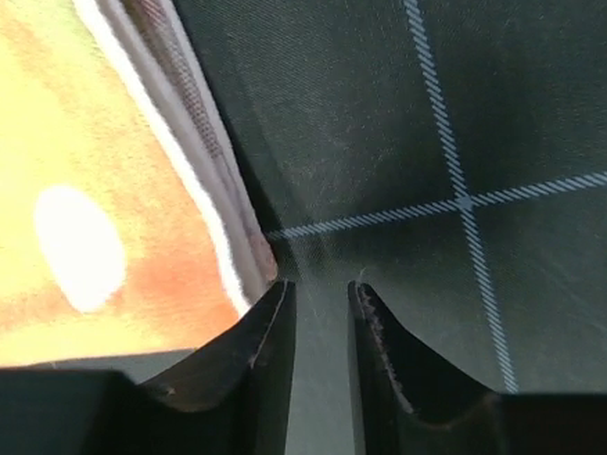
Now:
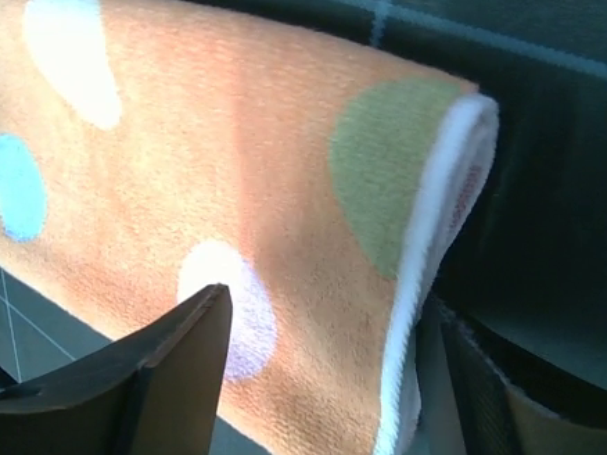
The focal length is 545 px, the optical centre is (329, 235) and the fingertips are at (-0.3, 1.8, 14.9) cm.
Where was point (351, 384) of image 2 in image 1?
[175, 210]
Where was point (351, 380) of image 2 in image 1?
[176, 204]
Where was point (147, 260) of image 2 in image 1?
[19, 260]
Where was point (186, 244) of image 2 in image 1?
[29, 216]
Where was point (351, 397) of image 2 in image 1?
[181, 222]
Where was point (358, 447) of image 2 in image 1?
[205, 262]
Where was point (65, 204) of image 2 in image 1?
out of view
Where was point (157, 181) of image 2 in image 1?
out of view
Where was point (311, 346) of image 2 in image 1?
[136, 209]
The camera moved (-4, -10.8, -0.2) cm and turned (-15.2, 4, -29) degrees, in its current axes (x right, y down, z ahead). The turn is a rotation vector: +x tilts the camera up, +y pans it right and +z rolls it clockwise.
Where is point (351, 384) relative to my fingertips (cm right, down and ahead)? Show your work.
Match in image 1: (175, 210)
Lens distortion: small
Without the rotation = (175, 210) rotated by (15.2, -4, 29) degrees = (195, -27)
Parallax in y = -27 - 384 = -411 px
Pixels from centre = -27 - 235 = -262 px
Depth = (focal length × move down - pixels from centre × move ahead) / parallax = (545 × (-10.8) - (-262) × (-0.2)) / (-411) = (-5886 - 52.4) / (-411) = -5938.4 / (-411) = 14.4 cm
Right of the camera = (x - centre x) × depth / focal length = (351 - 329) × 14.4 / 545 = 0.6 cm
Down from the camera = (y - centre y) × depth / focal length = (384 - 235) × 14.4 / 545 = 3.9 cm
Offset = (right, down, depth) - fingertips = (0.6, 3.9, 14.4) - (-0.3, 1.8, 14.9) = (0.9, 2.1, -0.5) cm
If I closed now, would that point be between the fingertips? maybe
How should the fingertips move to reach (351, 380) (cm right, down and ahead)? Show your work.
Match in image 1: (176, 204)
Lens distortion: small
Without the rotation = (176, 204) rotated by (15.2, -4, 29) degrees = (199, -32)
Parallax in y = -32 - 380 = -412 px
Pixels from centre = -32 - 235 = -267 px
Depth = (focal length × move down - pixels from centre × move ahead) / parallax = (545 × (-10.8) - (-267) × (-0.2)) / (-412) = (-5886 - 53.4) / (-412) = -5939.4 / (-412) = 14.4 cm
Right of the camera = (x - centre x) × depth / focal length = (351 - 329) × 14.4 / 545 = 0.6 cm
Down from the camera = (y - centre y) × depth / focal length = (380 - 235) × 14.4 / 545 = 3.8 cm
Offset = (right, down, depth) - fingertips = (0.6, 3.8, 14.4) - (-0.3, 1.8, 14.9) = (0.9, 2.0, -0.5) cm
If I closed now, would that point be between the fingertips? yes
